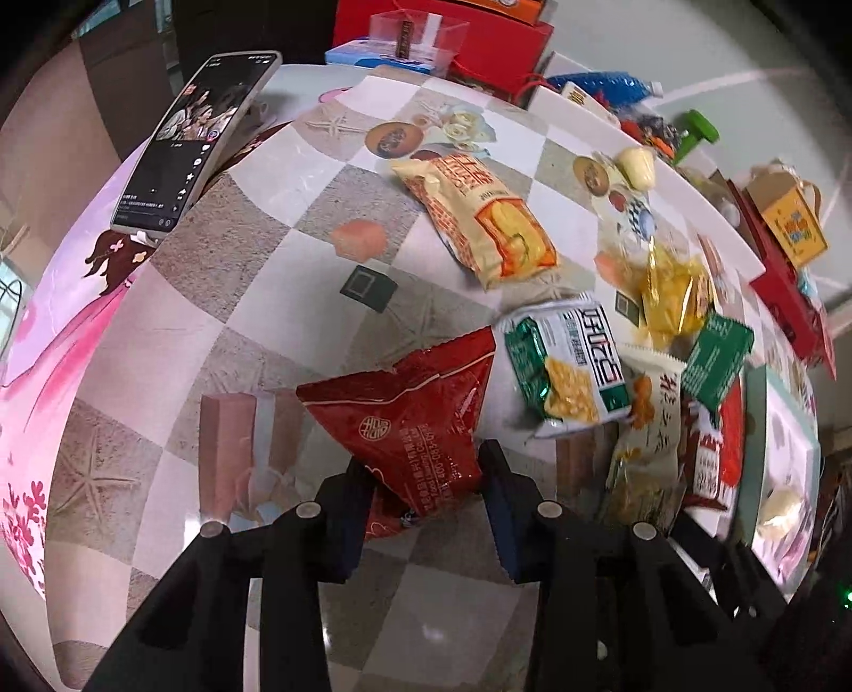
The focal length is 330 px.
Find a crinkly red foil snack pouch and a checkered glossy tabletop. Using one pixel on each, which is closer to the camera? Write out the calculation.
Crinkly red foil snack pouch: pixel (410, 410), depth: about 9.7 cm
Checkered glossy tabletop: pixel (224, 256), depth: about 13.8 cm
Depths: 9.7 < 13.8
Closer to the camera: crinkly red foil snack pouch
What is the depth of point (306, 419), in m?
0.139
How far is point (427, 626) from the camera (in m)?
0.118
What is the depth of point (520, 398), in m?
0.159
